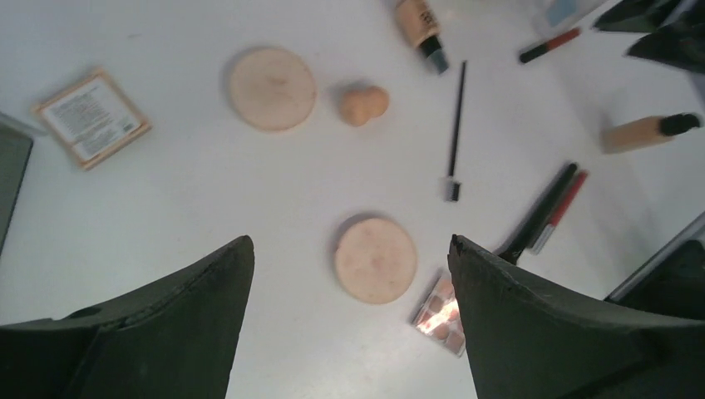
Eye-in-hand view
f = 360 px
(1) Before grasping, the arm should get the red pencil at 581,178 into the image centre. Should the camera yaw left or right?
Solution: right
(2) Claim one: the red pencil at 581,178 sits left of the palette at 436,322. Claim two: the red pencil at 581,178 sits right of the palette at 436,322. Which claim is false, the first claim or the second claim?
Solution: the first claim
